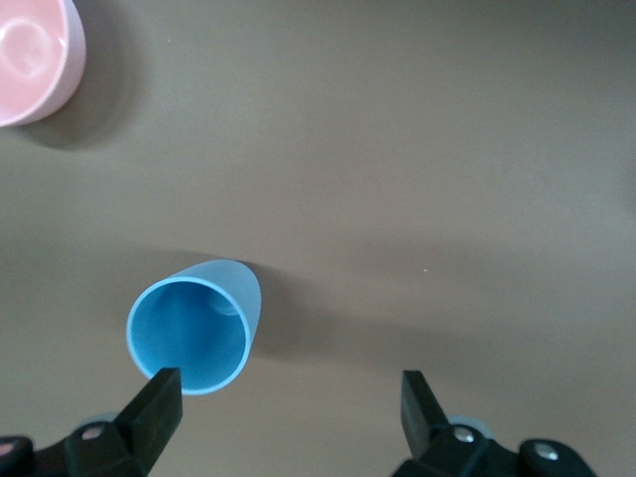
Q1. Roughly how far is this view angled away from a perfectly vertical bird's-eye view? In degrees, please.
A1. About 10°.

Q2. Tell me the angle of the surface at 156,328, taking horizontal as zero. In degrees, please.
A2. About 84°.

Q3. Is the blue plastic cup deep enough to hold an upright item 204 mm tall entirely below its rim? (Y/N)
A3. N.

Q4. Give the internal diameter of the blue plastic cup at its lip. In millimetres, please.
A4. About 73 mm.

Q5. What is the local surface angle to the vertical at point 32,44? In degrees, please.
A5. About 88°.

